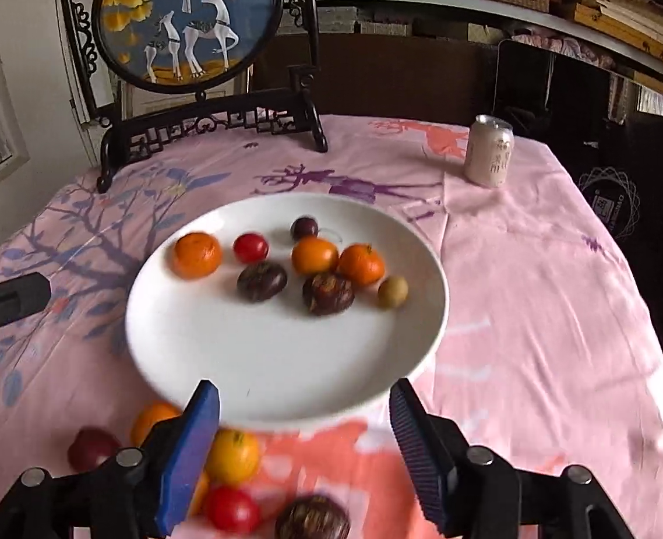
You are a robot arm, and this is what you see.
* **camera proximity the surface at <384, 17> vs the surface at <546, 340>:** surface at <546, 340>
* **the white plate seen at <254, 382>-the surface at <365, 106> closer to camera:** white plate seen at <254, 382>
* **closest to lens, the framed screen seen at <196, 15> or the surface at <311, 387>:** surface at <311, 387>
